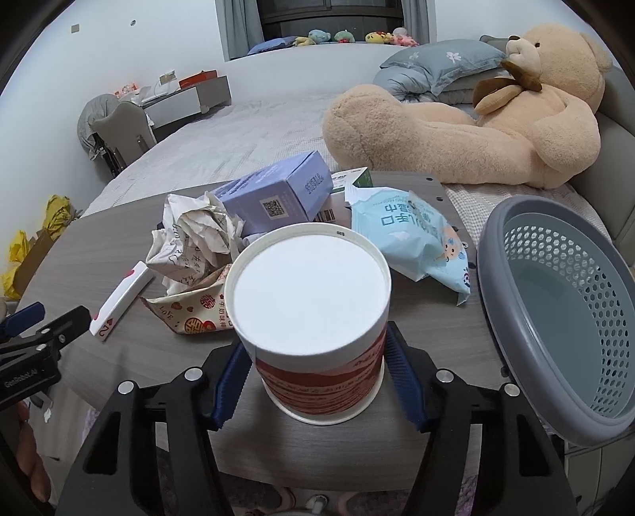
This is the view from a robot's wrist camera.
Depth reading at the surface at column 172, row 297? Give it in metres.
Approx. 0.123 m.
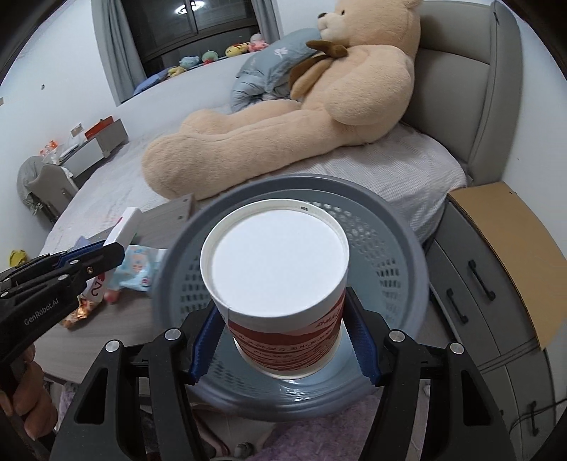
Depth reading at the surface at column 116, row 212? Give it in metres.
Approx. 0.579 m.
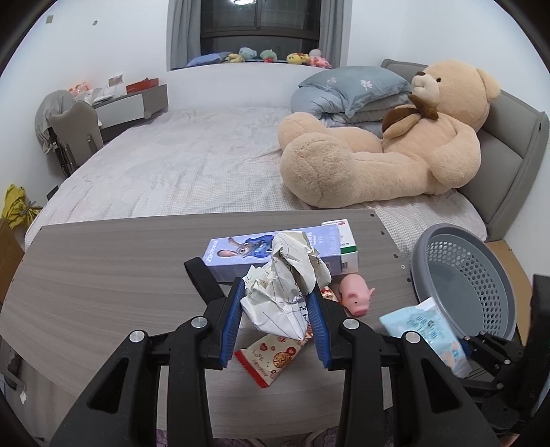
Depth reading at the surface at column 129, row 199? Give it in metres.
Approx. 0.508 m.
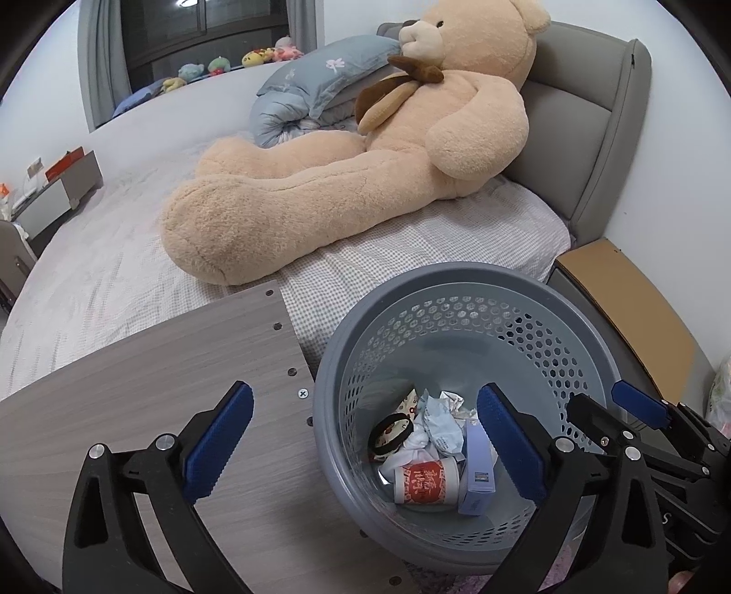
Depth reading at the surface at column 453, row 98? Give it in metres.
Approx. 0.478 m.
